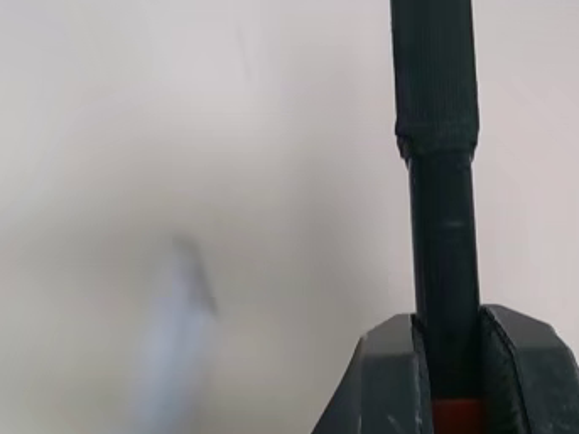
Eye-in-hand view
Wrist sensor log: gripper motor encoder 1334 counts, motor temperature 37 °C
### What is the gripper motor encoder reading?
1334 counts

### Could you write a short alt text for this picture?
A dark, rod-shaped object between two black gripper fingers, against a blurry pale background.

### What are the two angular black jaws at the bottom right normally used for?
Gripping and holding things

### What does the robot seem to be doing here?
It seems to be grasping or handling a slim dark object, though the larger goal isn't clear.

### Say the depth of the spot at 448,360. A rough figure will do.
0.09 metres

